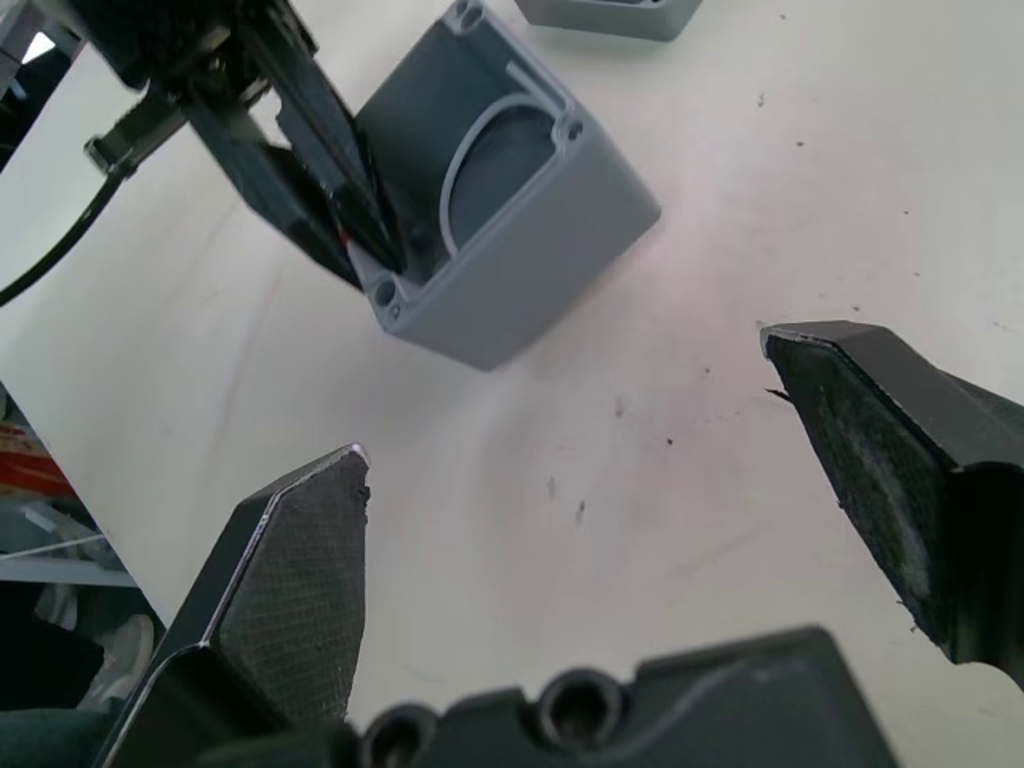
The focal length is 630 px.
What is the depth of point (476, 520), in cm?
16.9
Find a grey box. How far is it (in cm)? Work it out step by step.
Position in the image: (517, 200)
Edges: (367, 295), (571, 96)
Span in pixels = √((571 - 367)² + (295 - 96)²) = 285 px
Actual span ≈ 6.8 cm
Distance from the camera = focal length · actual span / span in pixels = 630 · 6.8 / 285 = 15.0 cm
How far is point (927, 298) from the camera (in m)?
0.149
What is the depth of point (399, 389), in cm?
19.6
